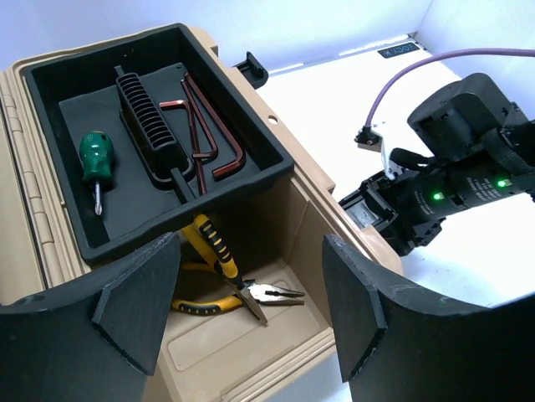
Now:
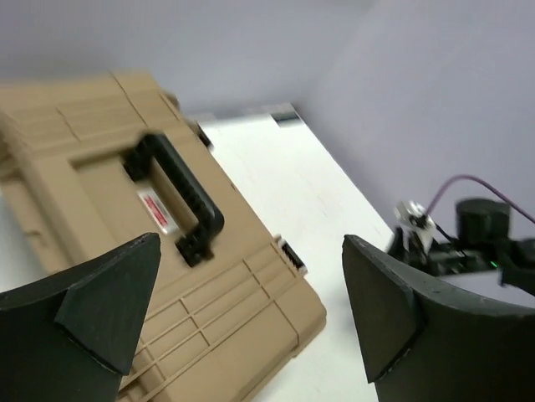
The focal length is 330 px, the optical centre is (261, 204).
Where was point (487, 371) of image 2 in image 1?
on the gripper
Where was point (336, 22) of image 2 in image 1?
out of view
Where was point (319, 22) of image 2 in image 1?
out of view
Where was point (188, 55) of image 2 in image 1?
out of view
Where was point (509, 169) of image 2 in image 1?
out of view
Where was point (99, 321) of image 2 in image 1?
on the gripper
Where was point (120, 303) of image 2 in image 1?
on the gripper
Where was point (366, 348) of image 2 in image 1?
on the gripper
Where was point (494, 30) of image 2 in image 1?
out of view
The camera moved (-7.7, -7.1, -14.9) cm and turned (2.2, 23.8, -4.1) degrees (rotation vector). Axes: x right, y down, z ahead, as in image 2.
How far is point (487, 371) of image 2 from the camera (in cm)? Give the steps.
In image 1: it moves with the camera, so can't triangulate
Estimated depth ≈ 5.7 cm
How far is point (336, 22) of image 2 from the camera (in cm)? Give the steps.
In image 1: out of view, so can't triangulate
Estimated depth ≈ 81.4 cm
